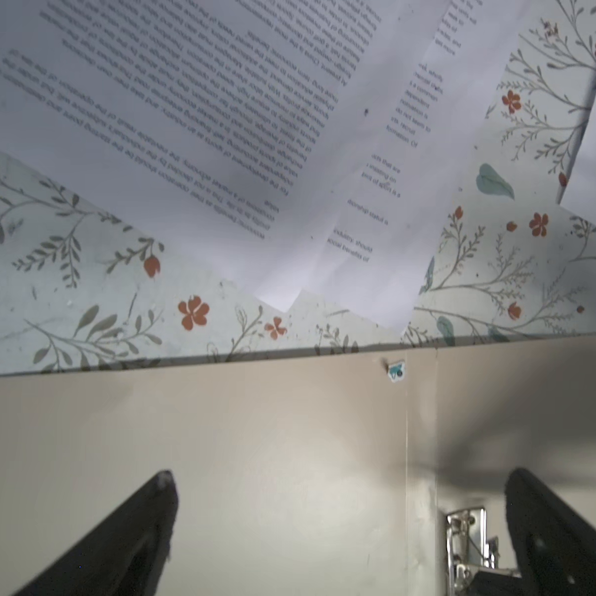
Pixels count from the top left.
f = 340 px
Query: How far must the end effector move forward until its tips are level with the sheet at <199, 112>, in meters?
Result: 0.145 m
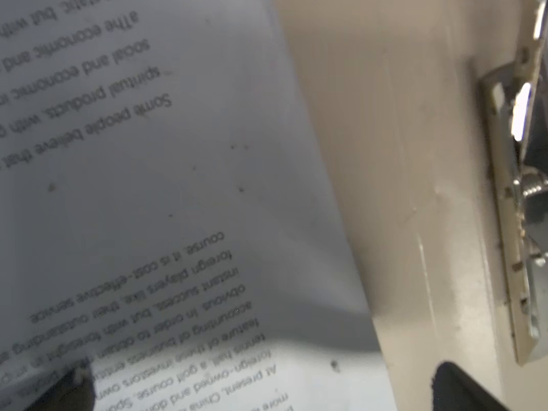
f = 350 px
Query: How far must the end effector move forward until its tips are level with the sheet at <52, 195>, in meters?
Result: 0.015 m
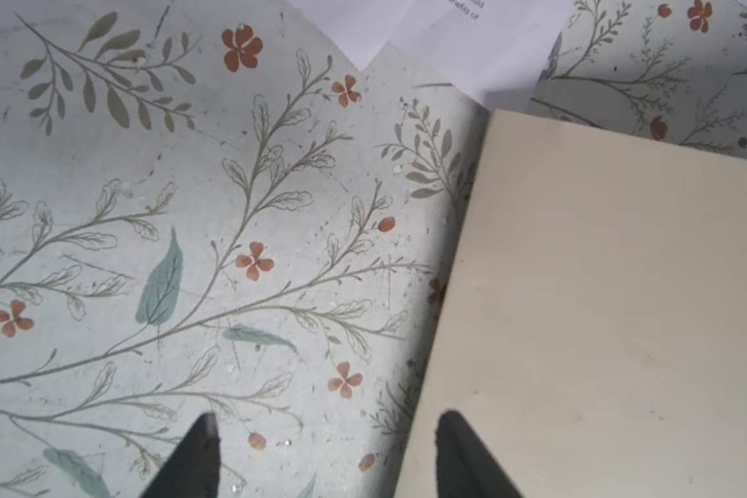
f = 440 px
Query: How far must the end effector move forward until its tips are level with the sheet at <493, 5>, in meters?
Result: 0.149 m
